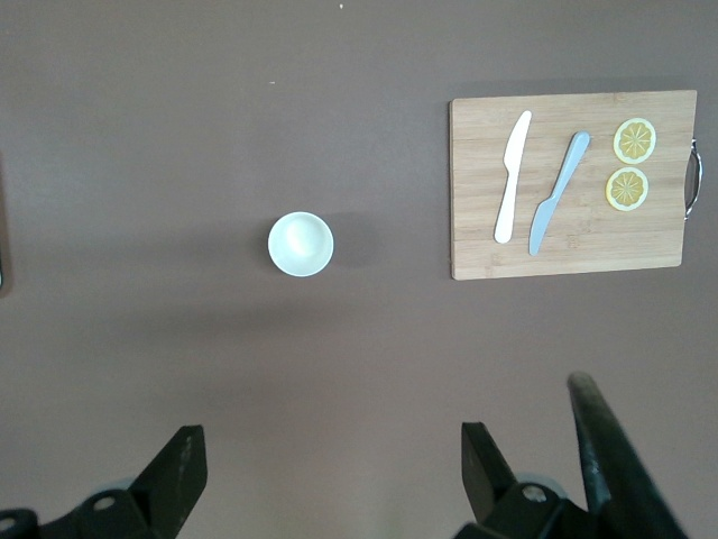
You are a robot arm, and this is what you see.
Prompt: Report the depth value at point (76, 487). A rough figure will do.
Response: 633 mm

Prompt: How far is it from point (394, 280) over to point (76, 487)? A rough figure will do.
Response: 558 mm

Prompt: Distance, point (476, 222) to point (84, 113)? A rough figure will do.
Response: 524 mm

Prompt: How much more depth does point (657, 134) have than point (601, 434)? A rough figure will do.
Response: 439 mm

